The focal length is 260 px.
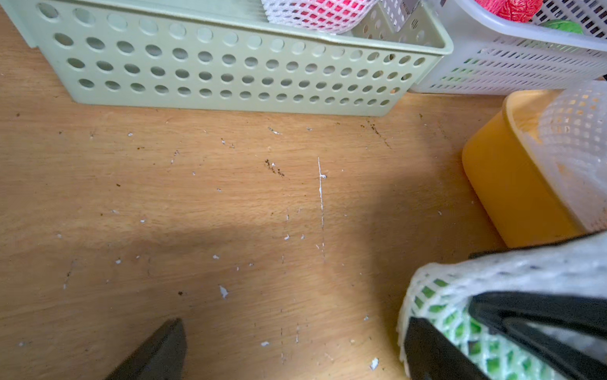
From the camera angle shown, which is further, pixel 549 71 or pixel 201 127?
pixel 549 71

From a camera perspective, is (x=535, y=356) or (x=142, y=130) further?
(x=142, y=130)

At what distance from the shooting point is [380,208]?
0.23m

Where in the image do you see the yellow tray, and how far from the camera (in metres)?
(506, 191), 0.236 metres

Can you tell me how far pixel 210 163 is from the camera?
0.20m

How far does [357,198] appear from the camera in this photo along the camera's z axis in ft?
0.74

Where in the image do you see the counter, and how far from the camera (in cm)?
(231, 211), 18.5 cm

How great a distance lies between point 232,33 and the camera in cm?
15.3

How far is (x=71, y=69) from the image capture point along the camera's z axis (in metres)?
0.15

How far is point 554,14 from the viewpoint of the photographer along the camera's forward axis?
15.89 inches

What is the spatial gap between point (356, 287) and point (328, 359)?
1.91 inches

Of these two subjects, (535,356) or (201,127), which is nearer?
(535,356)

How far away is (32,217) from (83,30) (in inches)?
4.08

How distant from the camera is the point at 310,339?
6.66 inches

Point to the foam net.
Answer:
(538,271)

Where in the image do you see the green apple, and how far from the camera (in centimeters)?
(469,336), 14.7 centimeters

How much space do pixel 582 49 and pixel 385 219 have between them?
0.26 metres

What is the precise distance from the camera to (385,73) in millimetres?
213

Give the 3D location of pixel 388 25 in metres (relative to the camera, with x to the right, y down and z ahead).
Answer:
(0.086, -0.155, 0.265)

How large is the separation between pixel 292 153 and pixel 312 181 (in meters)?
0.03

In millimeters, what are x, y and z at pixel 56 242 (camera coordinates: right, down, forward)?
(-143, 28, 144)
